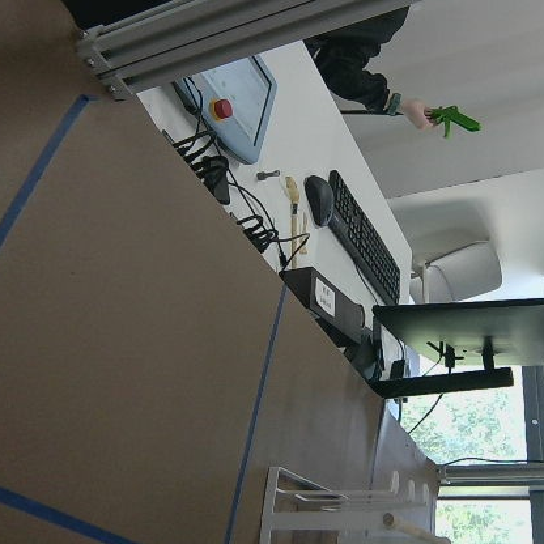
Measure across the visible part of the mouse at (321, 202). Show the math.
Physical span ≈ 10.1 cm
Endpoints: (314, 176), (328, 222)
Apparent span = √((328 − 314)² + (222 − 176)²) = 48 px
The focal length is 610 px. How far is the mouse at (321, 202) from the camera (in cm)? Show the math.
Depth = focal length × physical span ÷ apparent span = 610 × 10.1 ÷ 48 = 128.4 cm
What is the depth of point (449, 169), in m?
2.483
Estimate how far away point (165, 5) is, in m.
0.546
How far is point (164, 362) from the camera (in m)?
0.632
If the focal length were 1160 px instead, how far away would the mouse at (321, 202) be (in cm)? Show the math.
Depth = focal length × physical span ÷ apparent span = 1160 × 10.1 ÷ 48 = 244.1 cm
